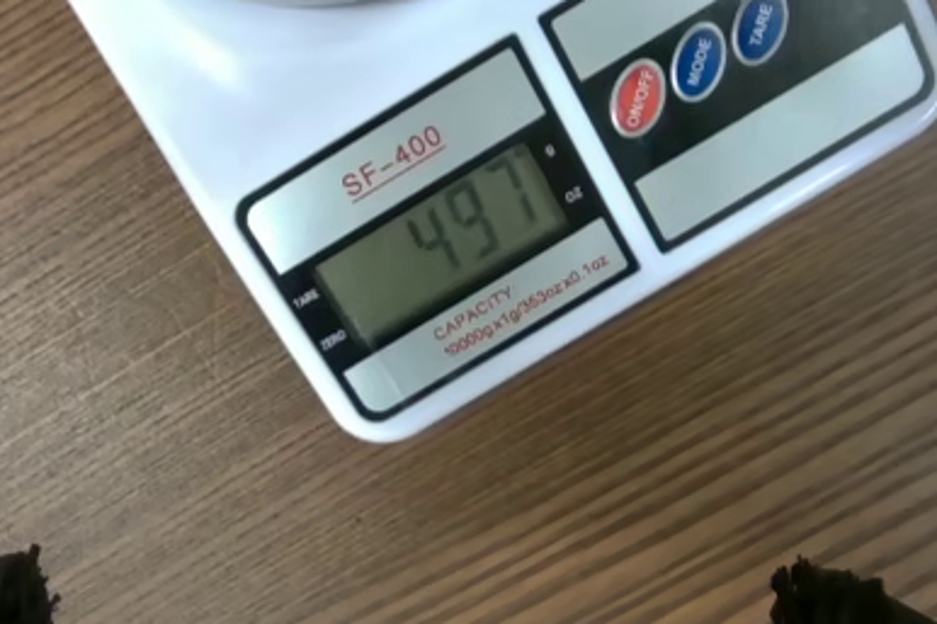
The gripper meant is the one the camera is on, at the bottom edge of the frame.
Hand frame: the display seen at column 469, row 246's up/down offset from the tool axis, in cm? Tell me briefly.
Approximately 1.4 cm up.
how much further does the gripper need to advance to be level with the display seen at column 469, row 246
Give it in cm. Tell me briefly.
8.5 cm forward.
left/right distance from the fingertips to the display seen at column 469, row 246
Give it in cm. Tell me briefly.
Approximately 0.8 cm right.
